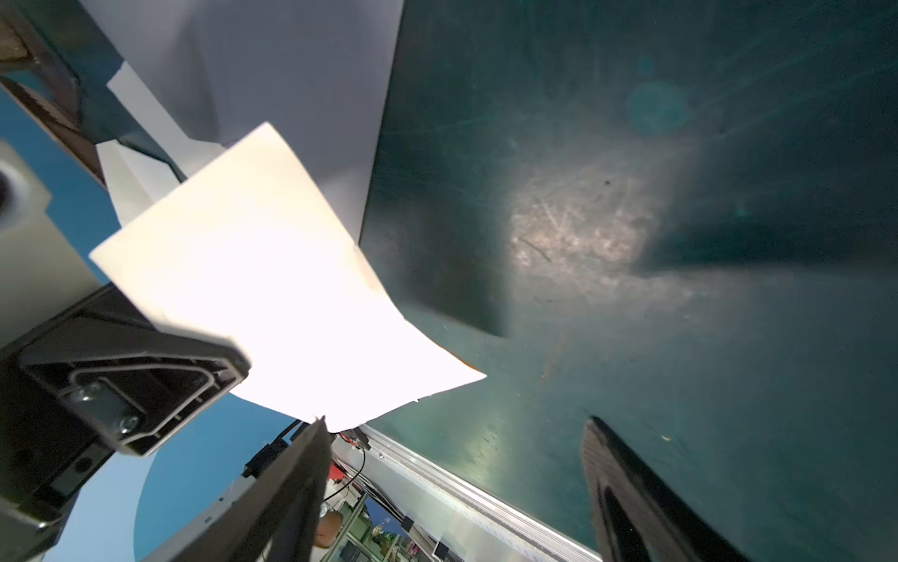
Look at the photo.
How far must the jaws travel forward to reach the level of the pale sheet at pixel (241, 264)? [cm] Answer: About 3.6 cm along the axis.
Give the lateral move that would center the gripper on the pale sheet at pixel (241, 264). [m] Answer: 0.075 m to the left or so.
